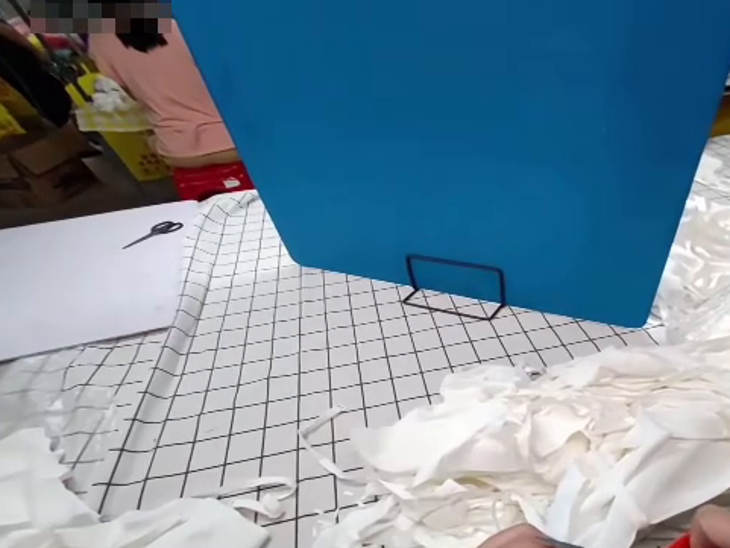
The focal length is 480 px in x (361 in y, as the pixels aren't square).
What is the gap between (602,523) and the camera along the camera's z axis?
0.248 m

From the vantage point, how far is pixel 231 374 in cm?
66.0

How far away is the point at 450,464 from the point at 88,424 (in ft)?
1.527

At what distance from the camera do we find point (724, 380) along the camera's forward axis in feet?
1.279

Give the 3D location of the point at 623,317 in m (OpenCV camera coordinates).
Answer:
(0.333, 0.072, 0.561)

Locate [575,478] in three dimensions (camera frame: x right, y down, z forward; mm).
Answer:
(149, 197, 298)

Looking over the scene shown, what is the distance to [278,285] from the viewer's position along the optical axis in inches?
33.30

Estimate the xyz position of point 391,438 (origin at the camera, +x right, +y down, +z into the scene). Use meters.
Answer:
(0.023, 0.211, 0.444)

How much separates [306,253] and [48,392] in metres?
0.416

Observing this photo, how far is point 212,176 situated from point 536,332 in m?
1.931

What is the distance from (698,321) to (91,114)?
258.2cm

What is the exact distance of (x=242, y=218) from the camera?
1.088 meters

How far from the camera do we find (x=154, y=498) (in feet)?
1.661

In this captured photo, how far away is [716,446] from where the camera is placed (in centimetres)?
32.5

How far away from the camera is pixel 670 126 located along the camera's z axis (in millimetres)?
399

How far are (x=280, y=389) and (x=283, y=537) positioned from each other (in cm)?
22.7

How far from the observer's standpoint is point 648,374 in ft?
1.345
